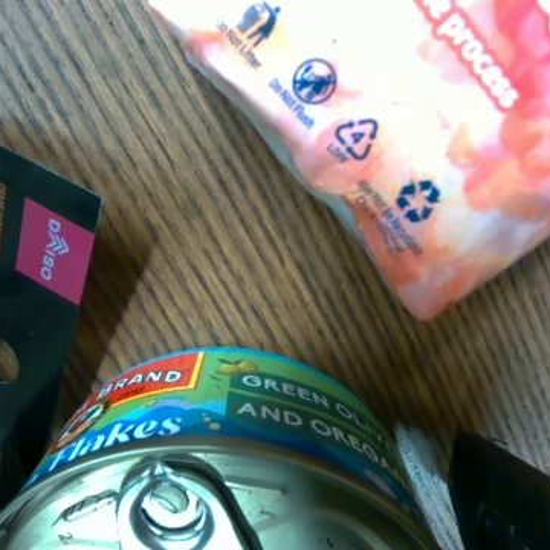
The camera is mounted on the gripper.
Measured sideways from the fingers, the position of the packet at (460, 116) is 2 cm right.
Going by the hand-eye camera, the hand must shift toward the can up.
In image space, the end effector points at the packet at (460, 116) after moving up.
